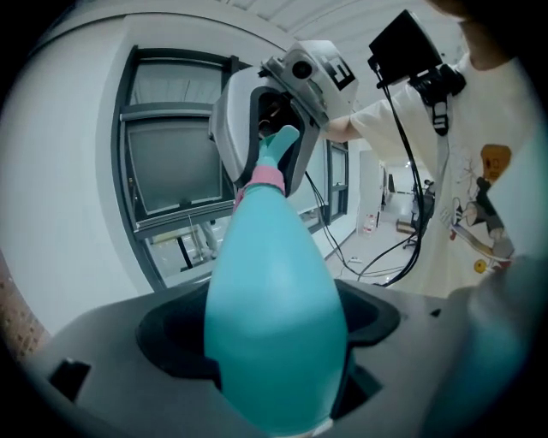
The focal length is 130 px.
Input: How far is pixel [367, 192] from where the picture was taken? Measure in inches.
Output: It's about 96.6 in away.
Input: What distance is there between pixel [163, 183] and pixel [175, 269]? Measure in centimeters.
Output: They're about 151.1 cm apart.
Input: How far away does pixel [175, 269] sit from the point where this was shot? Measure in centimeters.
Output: 171.1 cm from the camera.
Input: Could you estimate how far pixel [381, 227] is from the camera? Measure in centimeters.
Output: 283.4 cm.
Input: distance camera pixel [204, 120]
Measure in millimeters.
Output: About 857 mm from the camera.
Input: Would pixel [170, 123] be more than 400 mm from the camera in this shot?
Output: yes
